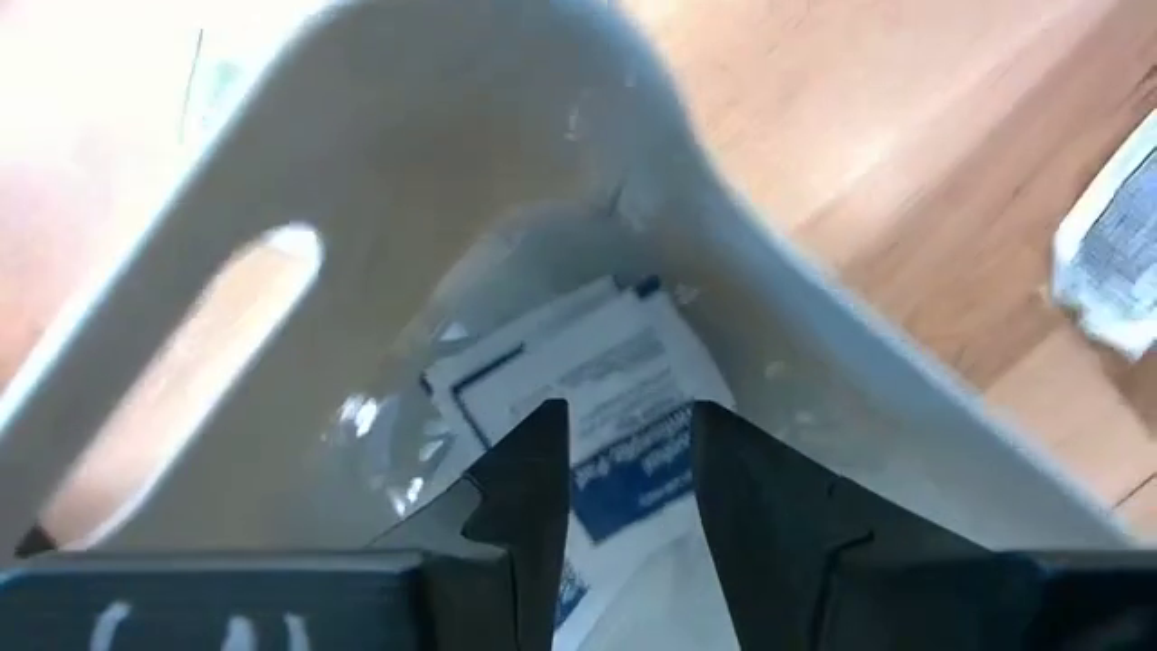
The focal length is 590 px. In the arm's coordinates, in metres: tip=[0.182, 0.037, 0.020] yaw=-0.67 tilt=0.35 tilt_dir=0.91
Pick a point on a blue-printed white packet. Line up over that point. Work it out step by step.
Blue-printed white packet: at (624, 362)
Spot straight below the gripper: (628, 414)
Error right in the image ≈ 0.000 m
Error up in the image ≈ 0.011 m
Image right, in the arm's axes = (cos(yaw), sin(yaw)) = (cos(-0.67), sin(-0.67)) = (0.784, -0.621)
Image up, in the arm's axes = (-sin(yaw), cos(yaw)) = (0.621, 0.784)
Move = error right × image right + error up × image up = 0.000 × (0.784, -0.621) + 0.011 × (0.621, 0.784) = (0.007, 0.009) m
New position = tip + move = (0.182, 0.037) + (0.007, 0.009) = (0.189, 0.046) m
Distance to move = √(0.007² + 0.009²) = 0.011 m
Lined up already (within 0.02 m)? 0.011 < 0.02, so yes
